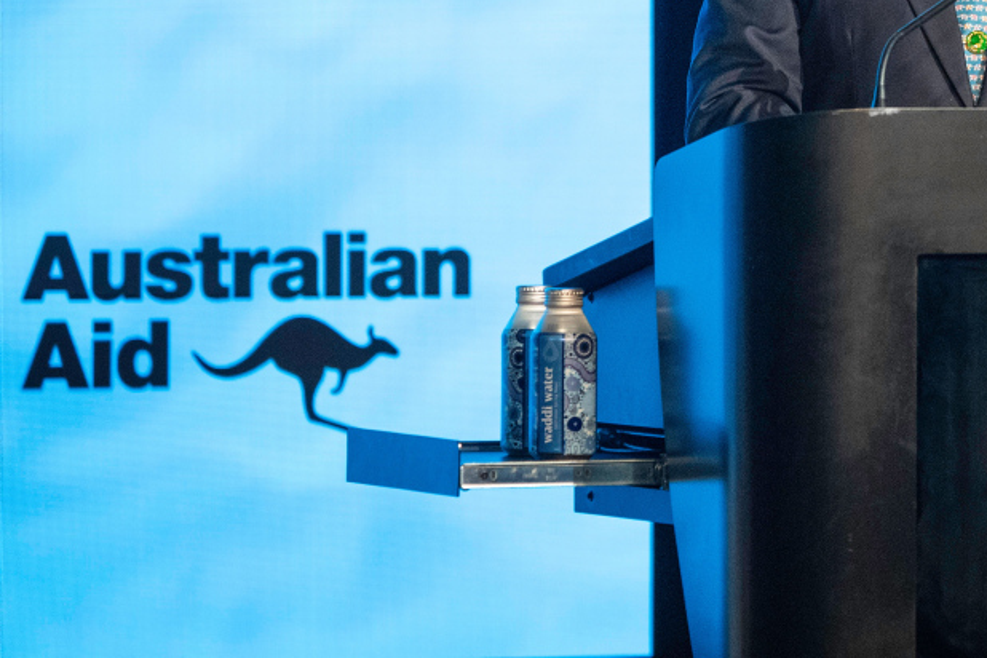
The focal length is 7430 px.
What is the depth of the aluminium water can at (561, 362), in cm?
750.9
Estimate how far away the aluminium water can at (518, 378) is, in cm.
756.8
